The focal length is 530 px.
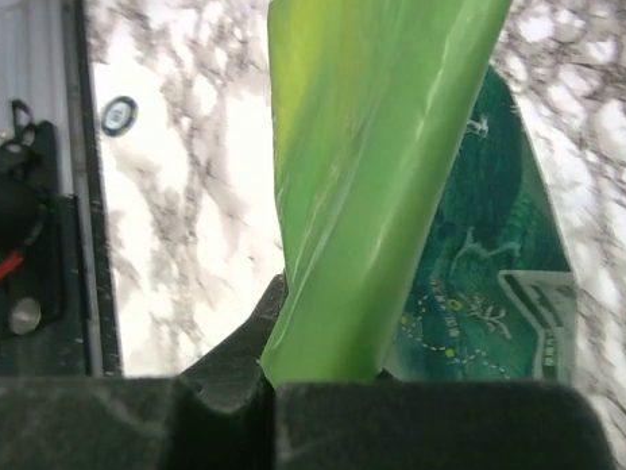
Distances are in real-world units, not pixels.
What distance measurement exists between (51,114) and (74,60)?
0.062 metres

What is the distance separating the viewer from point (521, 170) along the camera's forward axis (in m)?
0.229

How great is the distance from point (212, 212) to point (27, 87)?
0.959ft

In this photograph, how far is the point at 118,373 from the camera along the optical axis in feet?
1.294

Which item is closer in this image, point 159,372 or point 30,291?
point 159,372

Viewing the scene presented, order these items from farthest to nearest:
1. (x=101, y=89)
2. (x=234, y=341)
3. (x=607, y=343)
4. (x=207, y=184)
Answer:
(x=101, y=89), (x=207, y=184), (x=607, y=343), (x=234, y=341)

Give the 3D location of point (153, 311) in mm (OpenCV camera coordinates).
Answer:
(-119, 56, 397)

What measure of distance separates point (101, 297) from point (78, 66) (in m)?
0.249

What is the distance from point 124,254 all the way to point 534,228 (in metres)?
0.313

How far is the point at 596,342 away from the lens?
0.921 feet

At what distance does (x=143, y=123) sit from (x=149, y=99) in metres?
0.024

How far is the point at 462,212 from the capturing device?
0.688ft

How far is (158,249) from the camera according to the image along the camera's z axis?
16.24 inches

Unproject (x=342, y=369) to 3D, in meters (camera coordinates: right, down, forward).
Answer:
(0.004, 0.020, 0.081)

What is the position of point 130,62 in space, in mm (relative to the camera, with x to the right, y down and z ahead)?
(-171, -162, 492)

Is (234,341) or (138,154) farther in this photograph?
(138,154)

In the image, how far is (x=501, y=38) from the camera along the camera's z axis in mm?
354

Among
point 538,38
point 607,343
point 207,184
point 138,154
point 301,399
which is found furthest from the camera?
point 138,154

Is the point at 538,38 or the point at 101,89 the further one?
the point at 101,89

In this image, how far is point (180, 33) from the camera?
1.567 feet

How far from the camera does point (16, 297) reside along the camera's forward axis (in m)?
0.444

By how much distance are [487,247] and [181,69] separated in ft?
1.131

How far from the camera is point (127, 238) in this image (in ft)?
1.405
